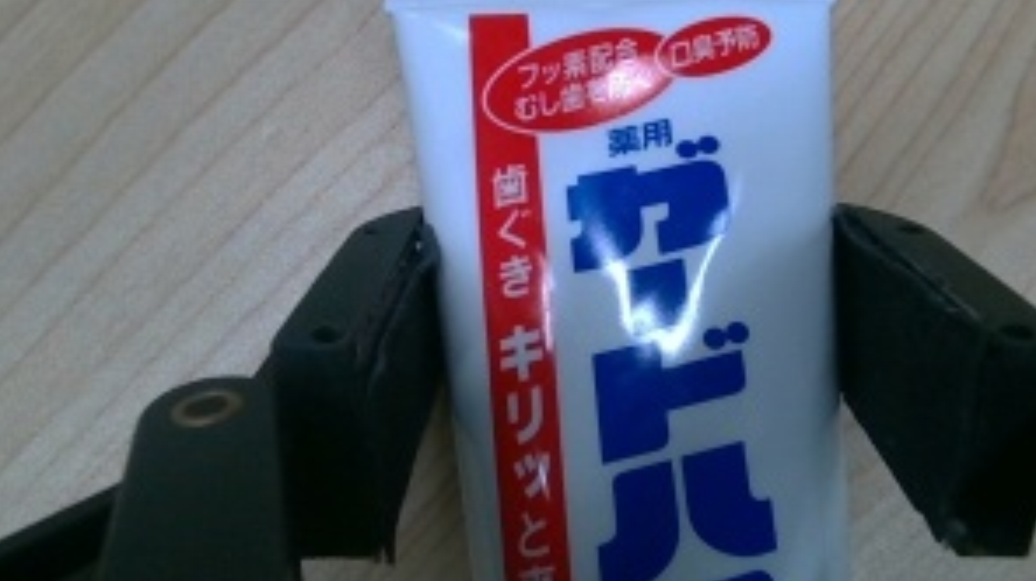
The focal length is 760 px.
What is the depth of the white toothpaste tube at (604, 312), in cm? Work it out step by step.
Actual size ~ 4.3 cm
Endpoints: (442, 318), (830, 305)
Apparent size = sqrt((830 - 442)**2 + (318 - 305)**2) = 388 px
Distance = focal length * actual size / apparent size = 760 * 4.3 / 388 = 8.4 cm
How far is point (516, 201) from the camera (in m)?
0.091
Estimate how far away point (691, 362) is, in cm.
9.0
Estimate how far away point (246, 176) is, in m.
0.108
